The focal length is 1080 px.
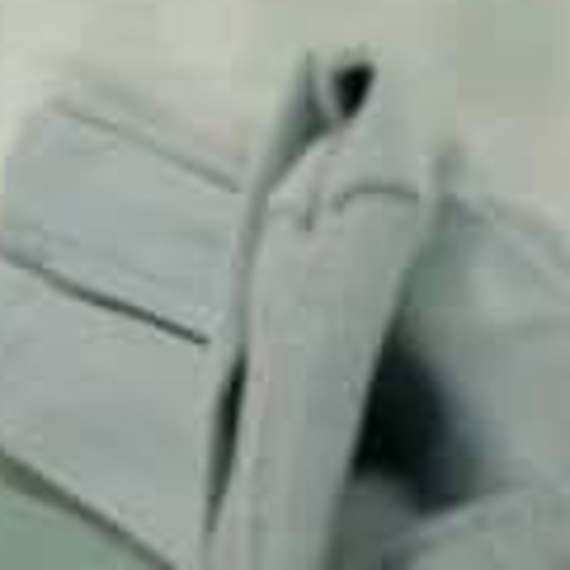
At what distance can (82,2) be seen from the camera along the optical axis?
44.1cm

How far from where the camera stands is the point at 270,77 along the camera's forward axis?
397 mm

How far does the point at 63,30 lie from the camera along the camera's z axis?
44.4cm

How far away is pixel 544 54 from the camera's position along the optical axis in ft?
1.157

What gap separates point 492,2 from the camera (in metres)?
0.364

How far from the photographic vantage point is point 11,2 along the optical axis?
1.505ft

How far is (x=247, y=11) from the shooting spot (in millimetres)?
407

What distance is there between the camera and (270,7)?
0.402 m

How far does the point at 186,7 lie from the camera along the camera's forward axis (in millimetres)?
419
